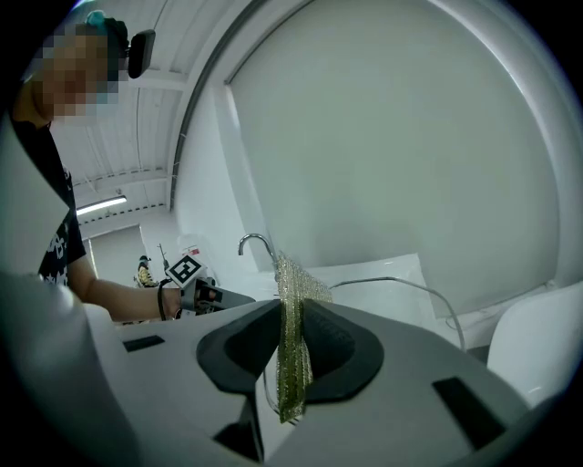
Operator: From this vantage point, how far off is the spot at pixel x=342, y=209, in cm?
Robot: Close to 59.1 cm.
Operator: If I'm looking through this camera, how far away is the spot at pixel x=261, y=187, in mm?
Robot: The depth is 876 mm.
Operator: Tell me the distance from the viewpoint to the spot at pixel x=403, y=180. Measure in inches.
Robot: Around 16.3 in.
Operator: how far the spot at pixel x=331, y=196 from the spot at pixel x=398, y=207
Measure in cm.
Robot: About 28.8 cm.
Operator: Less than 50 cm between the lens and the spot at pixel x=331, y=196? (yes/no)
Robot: no
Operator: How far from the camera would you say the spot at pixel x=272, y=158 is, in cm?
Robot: Roughly 76.8 cm from the viewpoint.
